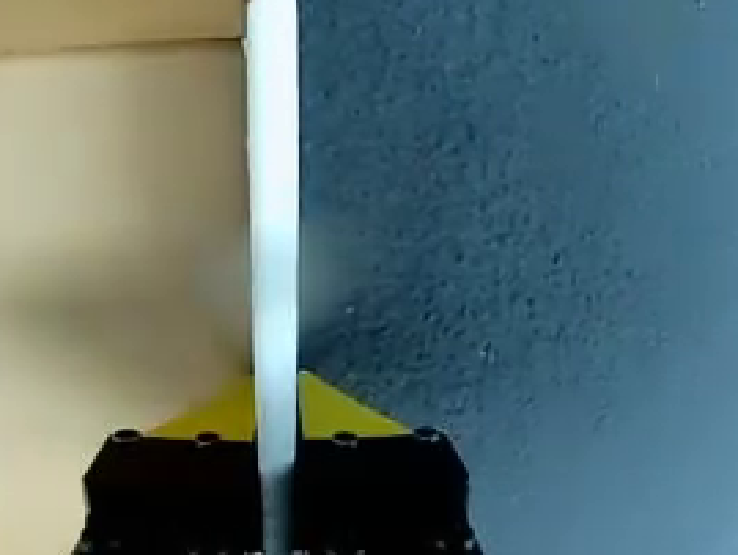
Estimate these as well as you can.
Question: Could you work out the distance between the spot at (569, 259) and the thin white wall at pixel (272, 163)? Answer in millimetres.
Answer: approximately 74 millimeters

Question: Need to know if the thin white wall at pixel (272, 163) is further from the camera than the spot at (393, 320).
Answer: nope

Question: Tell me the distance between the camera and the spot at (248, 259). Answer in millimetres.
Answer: approximately 104 millimeters

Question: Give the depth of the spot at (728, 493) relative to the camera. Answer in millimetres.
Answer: approximately 160 millimeters

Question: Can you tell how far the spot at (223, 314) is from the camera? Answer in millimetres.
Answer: approximately 107 millimeters

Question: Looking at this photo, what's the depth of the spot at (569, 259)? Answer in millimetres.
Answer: approximately 116 millimeters

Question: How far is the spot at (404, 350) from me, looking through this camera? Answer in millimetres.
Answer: approximately 116 millimeters

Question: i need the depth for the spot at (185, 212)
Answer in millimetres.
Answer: approximately 99 millimeters

